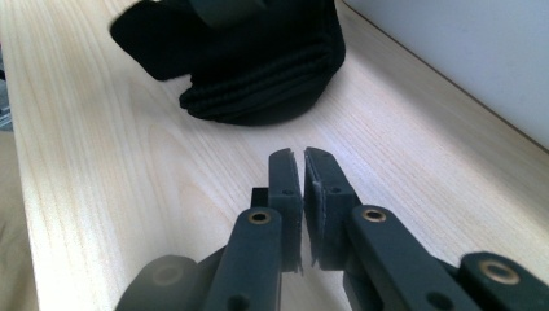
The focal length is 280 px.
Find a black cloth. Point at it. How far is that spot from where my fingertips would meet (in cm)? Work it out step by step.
Where the fingertips would meet: pixel (296, 171), depth ≈ 11.2 cm
Black cloth: pixel (262, 64), depth ≈ 13.4 cm
Forward = object depth - fingertip depth = 13.4 - 11.2 = 2.2 cm
Right of the fingertips ≈ -1.4 cm
Down from the fingertips ≈ -5.0 cm
Total distance = √(forward² + right² + down²) = √(2.2² + (-1.4)² + (-5.0)²) = 5.6 cm
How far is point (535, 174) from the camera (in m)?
0.119
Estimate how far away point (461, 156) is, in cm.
12.7
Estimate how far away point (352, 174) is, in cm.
12.8
